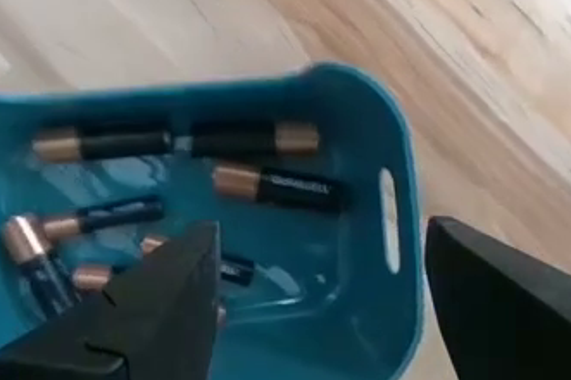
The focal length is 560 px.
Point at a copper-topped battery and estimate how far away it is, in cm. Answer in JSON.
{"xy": [226, 140], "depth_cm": 21.7}
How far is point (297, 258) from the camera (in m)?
0.224
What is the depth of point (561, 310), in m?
0.068
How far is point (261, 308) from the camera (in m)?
0.222
